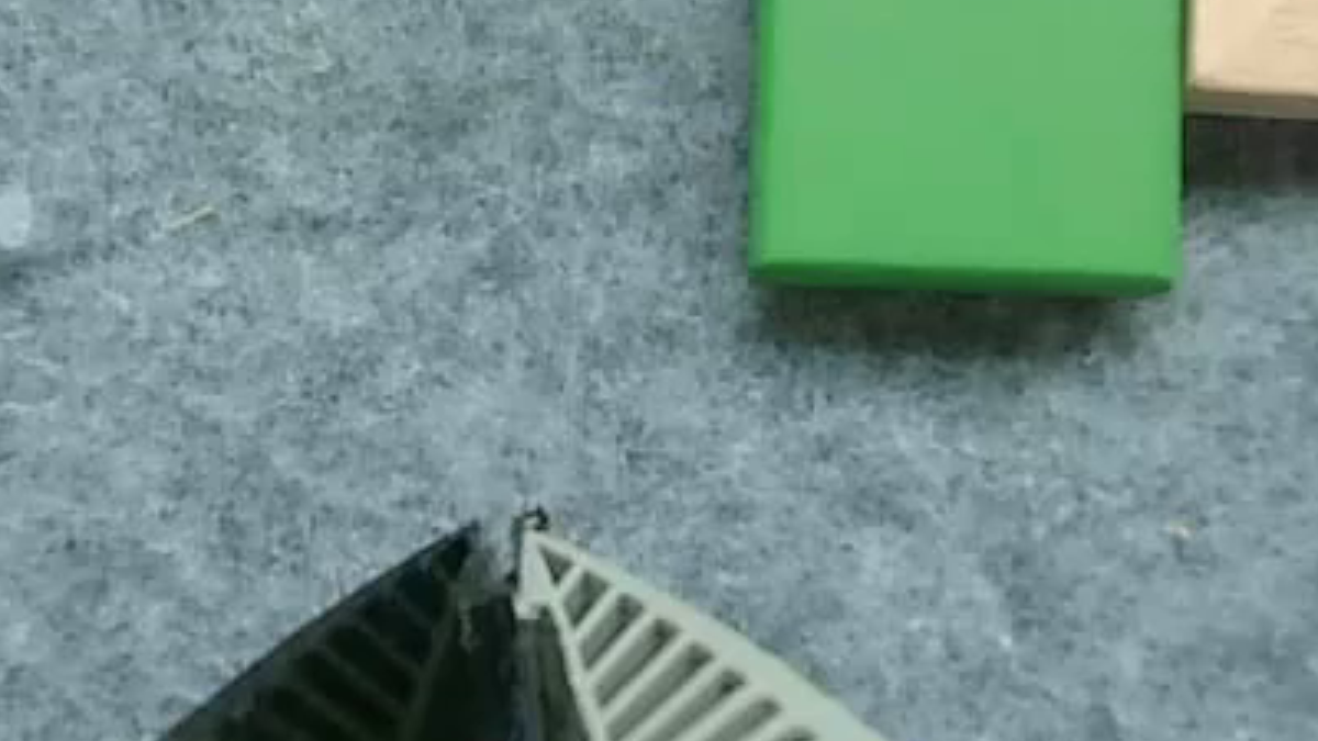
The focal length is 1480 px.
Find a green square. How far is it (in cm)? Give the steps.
Position in the image: (967, 126)
Opposite edges: (760, 80), (1182, 88)
Span in the image = √((1182 - 760)² + (88 - 80)²) = 422 px
Real span ≈ 3.5 cm
Distance = focal length × real span / span in the image = 1480 × 3.5 / 422 = 12.3 cm
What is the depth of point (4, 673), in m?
0.137
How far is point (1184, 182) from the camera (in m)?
0.132
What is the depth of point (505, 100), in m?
0.137
